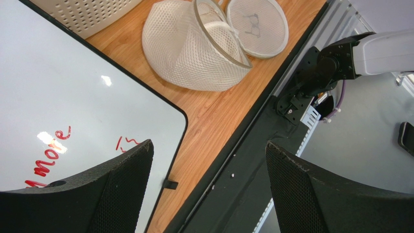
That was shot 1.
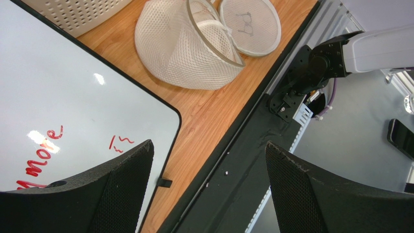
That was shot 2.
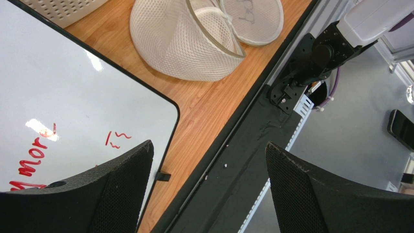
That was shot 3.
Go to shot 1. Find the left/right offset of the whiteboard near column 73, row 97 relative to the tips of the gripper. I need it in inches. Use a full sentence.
For the fingers to line up with the whiteboard near column 73, row 97, the hand should shift 5.7 inches to the left.
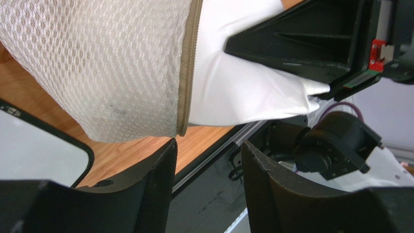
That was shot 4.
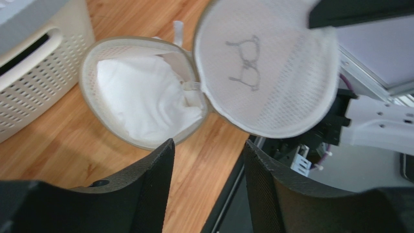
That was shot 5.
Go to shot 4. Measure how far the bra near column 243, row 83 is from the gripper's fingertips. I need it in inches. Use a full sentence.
The bra near column 243, row 83 lies roughly 1.9 inches from the fingertips.
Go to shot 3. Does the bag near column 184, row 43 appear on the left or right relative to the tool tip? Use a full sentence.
The lateral correction needed for the bag near column 184, row 43 is to the left.
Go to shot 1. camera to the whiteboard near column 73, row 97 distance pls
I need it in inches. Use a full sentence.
The depth at the whiteboard near column 73, row 97 is 8.6 inches.
